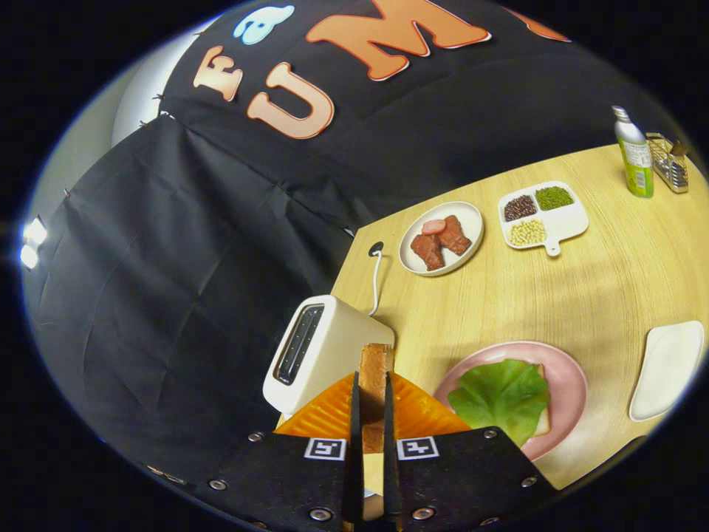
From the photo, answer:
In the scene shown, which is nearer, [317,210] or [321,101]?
[321,101]

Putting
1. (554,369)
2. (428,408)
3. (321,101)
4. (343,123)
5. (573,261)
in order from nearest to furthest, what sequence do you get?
(428,408) → (554,369) → (573,261) → (321,101) → (343,123)

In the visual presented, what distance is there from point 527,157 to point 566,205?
28.4cm

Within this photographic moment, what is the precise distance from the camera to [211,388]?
0.698m

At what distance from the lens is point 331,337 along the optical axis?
1.052 ft

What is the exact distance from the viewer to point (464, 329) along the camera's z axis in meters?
0.335

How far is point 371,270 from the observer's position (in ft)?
2.125

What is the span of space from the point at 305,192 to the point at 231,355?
85.4 cm

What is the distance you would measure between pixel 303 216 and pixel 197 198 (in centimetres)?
52.0

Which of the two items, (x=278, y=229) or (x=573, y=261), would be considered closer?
(x=573, y=261)

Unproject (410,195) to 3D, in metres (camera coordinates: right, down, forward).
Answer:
(0.199, -0.298, 0.836)

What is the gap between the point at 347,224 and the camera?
1.136 meters

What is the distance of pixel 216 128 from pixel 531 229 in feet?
4.126

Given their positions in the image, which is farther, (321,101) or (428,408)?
(321,101)

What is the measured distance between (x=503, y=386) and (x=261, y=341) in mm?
902

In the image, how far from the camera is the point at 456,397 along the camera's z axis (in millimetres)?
247

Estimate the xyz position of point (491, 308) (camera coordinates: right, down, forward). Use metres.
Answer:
(0.207, 0.073, 0.320)

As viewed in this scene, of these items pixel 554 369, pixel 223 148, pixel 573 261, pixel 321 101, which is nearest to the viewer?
pixel 554 369

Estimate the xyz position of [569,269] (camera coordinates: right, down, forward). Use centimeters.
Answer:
(30.7, 0.1, 24.6)

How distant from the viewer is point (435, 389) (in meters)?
0.277

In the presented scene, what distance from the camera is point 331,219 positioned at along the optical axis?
3.702 ft

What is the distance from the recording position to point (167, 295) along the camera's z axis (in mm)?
731

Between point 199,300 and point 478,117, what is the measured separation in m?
1.139
